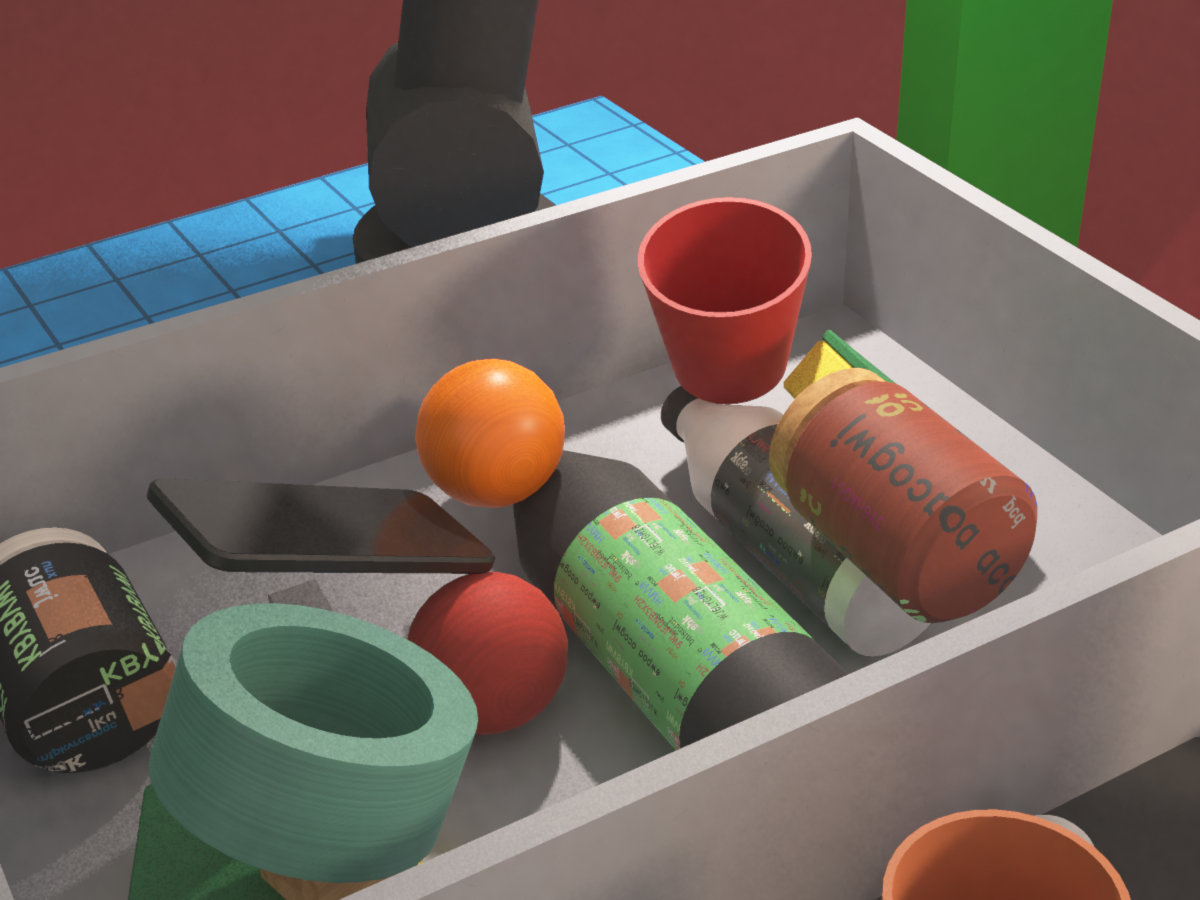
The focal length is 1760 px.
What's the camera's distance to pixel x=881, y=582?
Roughly 73.9 centimeters.
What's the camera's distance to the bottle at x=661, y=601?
Roughly 75.9 centimeters.
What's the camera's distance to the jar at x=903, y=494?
Roughly 72.4 centimeters.
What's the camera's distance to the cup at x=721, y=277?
Roughly 93.9 centimeters.
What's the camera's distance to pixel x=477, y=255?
Roughly 93.7 centimeters.
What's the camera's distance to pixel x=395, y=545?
Roughly 75.5 centimeters.
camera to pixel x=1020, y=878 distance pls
Roughly 61.3 centimeters.
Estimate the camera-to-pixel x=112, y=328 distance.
Roughly 110.4 centimeters.
